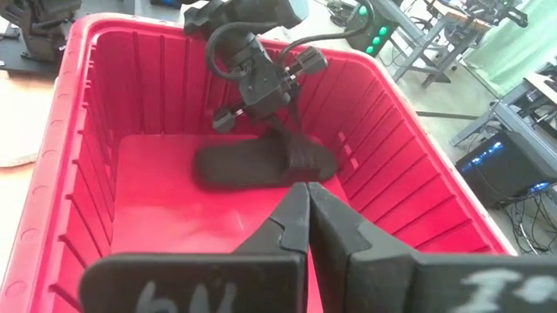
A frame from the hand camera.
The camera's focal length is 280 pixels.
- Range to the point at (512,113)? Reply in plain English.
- I'd say 238 cm.
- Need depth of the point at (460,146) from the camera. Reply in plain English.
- Maybe 277 cm.
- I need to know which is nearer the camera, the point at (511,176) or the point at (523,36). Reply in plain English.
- The point at (511,176), it seems.
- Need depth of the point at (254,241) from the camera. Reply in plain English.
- Looks like 6 cm.
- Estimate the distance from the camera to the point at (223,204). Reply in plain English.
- Approximately 46 cm.
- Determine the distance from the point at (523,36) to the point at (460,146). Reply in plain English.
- Approximately 248 cm.
